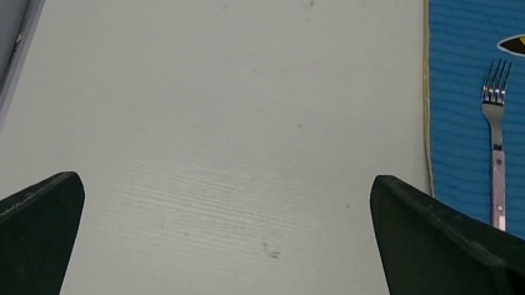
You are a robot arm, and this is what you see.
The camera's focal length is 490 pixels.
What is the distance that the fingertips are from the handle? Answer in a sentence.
It measures 42.8 cm.

